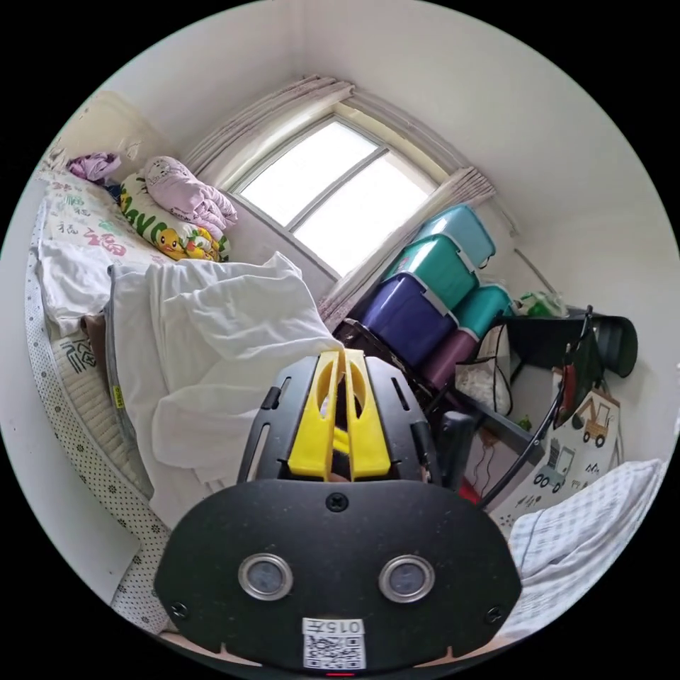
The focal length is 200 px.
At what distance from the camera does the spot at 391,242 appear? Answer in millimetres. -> 1277
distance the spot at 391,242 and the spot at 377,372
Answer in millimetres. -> 1430
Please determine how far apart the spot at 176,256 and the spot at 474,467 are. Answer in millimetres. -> 1958
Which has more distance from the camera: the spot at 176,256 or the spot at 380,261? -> spot at 380,261
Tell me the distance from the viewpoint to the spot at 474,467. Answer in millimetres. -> 782
